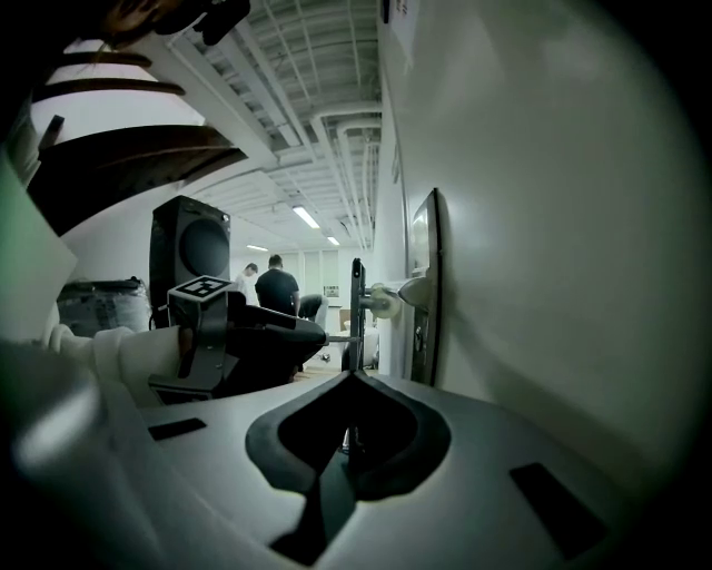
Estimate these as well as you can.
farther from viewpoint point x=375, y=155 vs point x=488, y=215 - point x=375, y=155
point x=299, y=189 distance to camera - 2.44 meters
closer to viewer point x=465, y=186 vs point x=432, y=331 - point x=465, y=186
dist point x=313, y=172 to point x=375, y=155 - 0.99 meters
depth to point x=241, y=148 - 1.17 meters
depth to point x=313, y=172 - 2.07 meters
